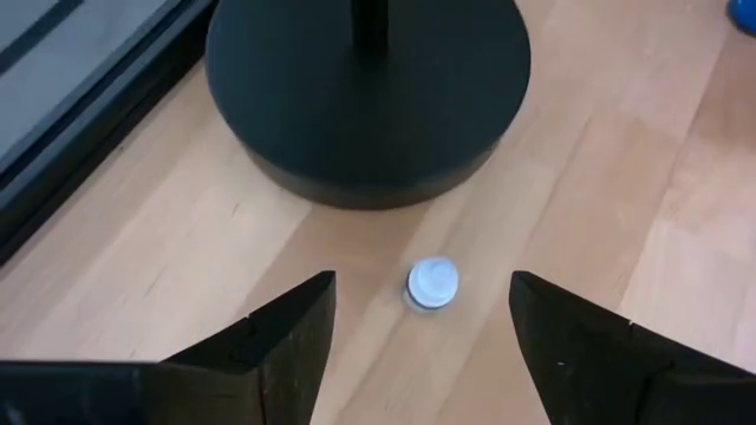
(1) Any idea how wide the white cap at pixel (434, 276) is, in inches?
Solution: 0.7 inches
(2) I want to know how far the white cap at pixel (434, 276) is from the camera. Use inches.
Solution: 5.6 inches
